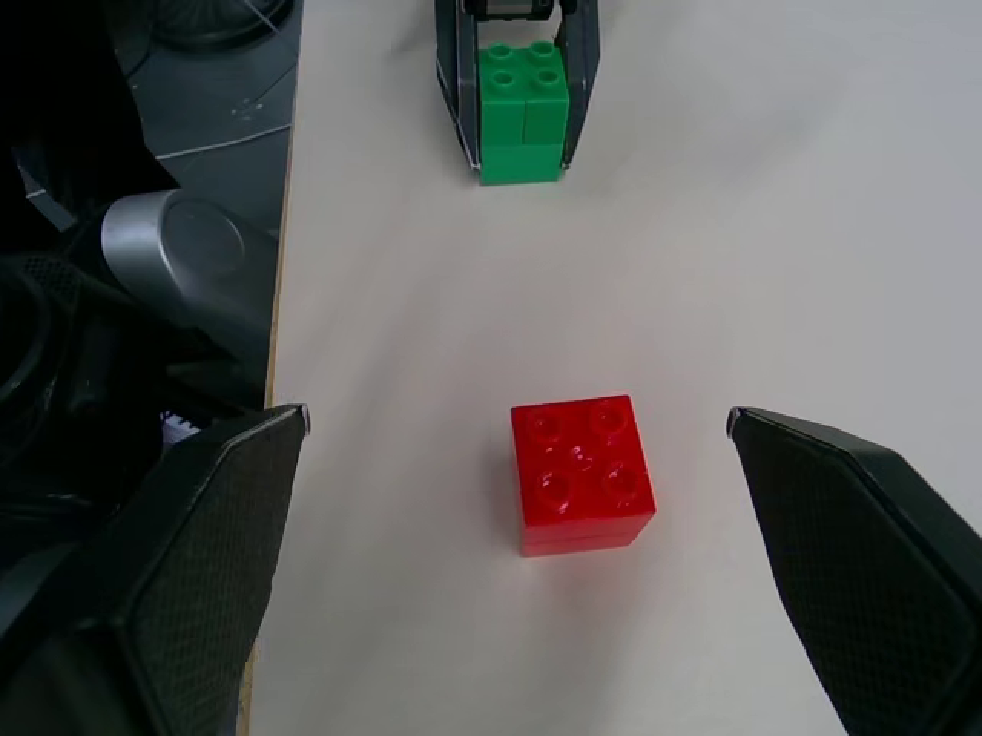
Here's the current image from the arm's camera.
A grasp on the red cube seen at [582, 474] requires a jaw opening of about 3.1 centimeters.
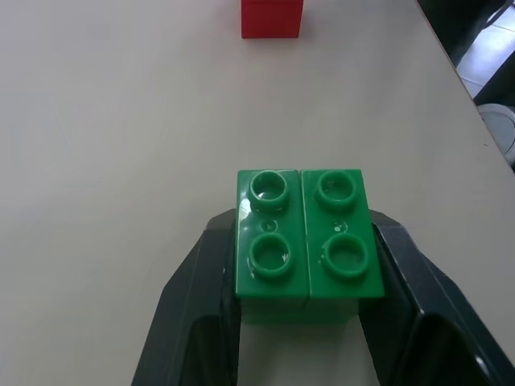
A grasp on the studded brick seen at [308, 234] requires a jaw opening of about 3.2 centimeters.
